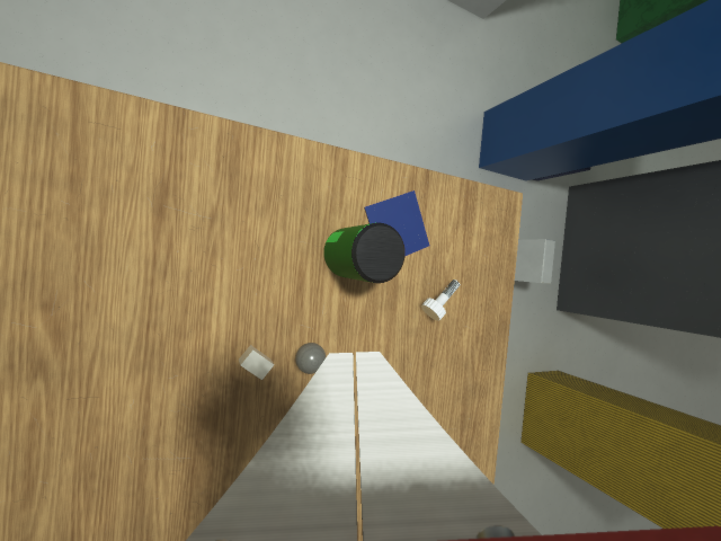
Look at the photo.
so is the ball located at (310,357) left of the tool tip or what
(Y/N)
Y.
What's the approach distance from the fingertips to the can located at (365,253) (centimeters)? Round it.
29
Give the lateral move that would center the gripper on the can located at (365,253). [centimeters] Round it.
2 right
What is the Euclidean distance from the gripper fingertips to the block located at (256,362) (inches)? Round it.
14
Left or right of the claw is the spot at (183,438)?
left
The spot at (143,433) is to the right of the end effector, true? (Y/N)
N.
